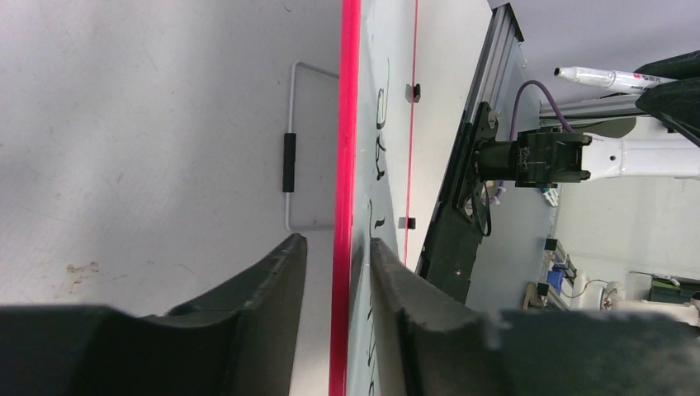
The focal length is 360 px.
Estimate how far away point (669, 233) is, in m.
1.963
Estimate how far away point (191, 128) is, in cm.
25.7
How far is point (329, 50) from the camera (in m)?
0.349
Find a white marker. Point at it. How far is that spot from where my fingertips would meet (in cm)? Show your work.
Where the fingertips would meet: at (335, 243), depth ≈ 14.9 cm
White marker: at (621, 82), depth ≈ 18.1 cm
Forward = object depth − fingertip depth = 18.1 − 14.9 = 3.2 cm
Right of the fingertips ≈ 14.6 cm
Down from the fingertips ≈ -7.9 cm
Straight-line distance = √(forward² + right² + down²) = √(3.2² + 14.6² + (-7.9)²) = 16.9 cm
